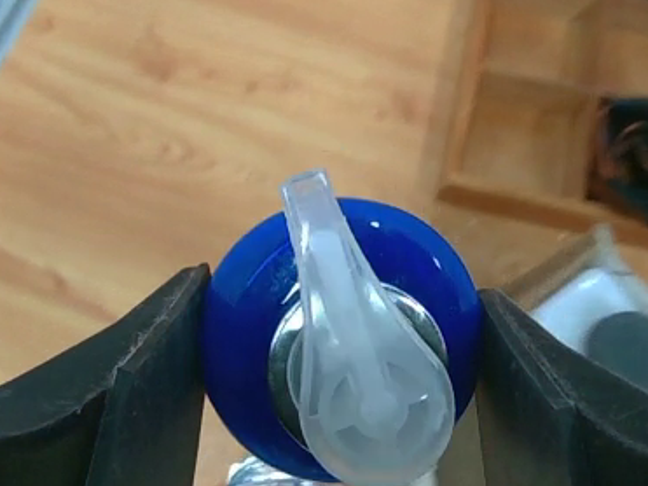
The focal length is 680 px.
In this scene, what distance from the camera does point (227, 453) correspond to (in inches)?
17.13

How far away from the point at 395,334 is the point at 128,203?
0.40 meters

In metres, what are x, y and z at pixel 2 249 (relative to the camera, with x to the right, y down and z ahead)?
(-0.215, 0.004, 0.465)

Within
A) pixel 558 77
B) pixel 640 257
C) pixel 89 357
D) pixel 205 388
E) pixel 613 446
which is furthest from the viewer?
pixel 558 77

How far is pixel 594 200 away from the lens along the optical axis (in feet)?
1.42

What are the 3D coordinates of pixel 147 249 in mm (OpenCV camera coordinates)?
(-119, 4, 467)

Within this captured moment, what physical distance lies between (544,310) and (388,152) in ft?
0.71

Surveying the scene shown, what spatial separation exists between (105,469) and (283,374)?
41mm

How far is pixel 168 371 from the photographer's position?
10.7 centimetres

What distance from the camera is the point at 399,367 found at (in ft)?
0.36

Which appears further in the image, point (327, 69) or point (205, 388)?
point (327, 69)

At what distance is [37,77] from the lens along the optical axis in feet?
1.63

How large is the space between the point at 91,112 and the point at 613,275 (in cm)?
36.8

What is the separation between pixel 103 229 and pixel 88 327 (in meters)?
0.07

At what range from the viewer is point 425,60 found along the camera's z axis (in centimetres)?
50.8

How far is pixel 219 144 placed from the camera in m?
0.49

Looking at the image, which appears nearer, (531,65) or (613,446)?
(613,446)

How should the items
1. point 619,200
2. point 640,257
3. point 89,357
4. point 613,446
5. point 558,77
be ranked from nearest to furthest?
point 613,446 < point 89,357 < point 619,200 < point 640,257 < point 558,77

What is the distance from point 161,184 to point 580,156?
28.7cm

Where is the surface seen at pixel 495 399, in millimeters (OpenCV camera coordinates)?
(30, 28, 121)

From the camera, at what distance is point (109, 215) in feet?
1.55

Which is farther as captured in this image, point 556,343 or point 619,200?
point 619,200

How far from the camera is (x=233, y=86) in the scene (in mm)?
499
